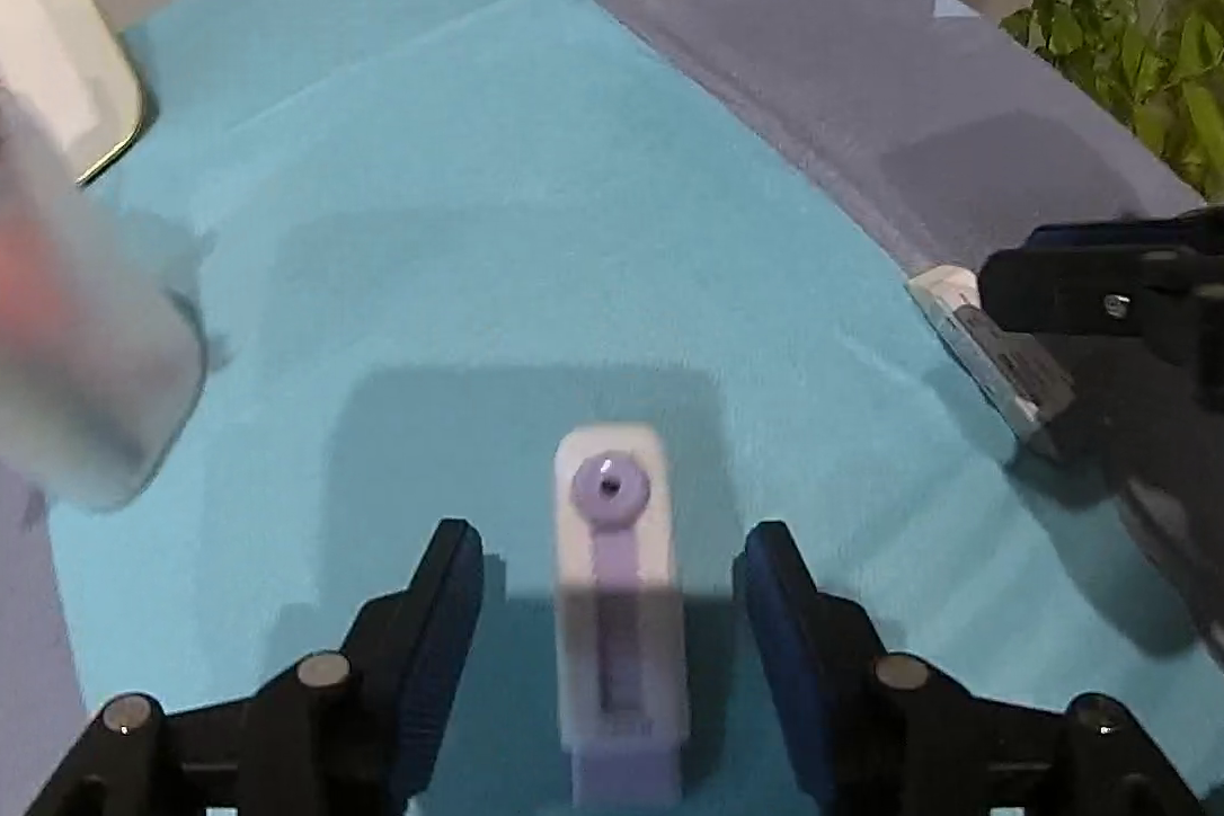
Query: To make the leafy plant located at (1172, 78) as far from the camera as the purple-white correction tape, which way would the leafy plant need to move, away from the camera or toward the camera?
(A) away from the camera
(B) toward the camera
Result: (B) toward the camera
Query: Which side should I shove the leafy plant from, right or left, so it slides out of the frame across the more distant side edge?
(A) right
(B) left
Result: (A) right
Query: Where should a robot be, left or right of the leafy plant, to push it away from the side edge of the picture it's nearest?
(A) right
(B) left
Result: (A) right
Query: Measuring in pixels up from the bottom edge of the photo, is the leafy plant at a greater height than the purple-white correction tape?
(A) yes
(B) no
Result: (A) yes
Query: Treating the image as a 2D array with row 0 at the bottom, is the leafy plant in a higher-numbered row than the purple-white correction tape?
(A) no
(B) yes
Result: (B) yes
